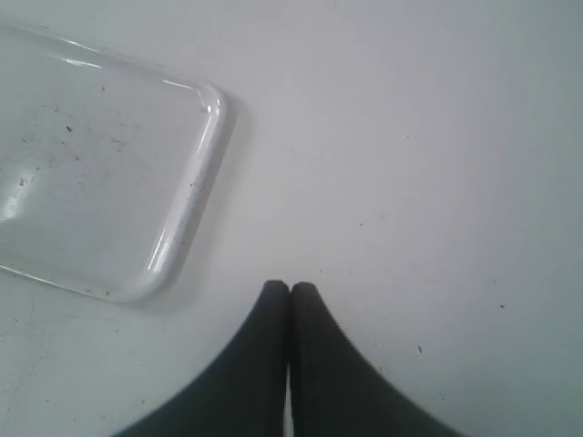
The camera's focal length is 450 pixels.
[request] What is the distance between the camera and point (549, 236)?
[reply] 376 millimetres
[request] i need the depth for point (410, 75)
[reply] 420 millimetres
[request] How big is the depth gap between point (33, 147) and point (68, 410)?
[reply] 58 millimetres
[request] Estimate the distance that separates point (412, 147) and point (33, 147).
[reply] 314 millimetres
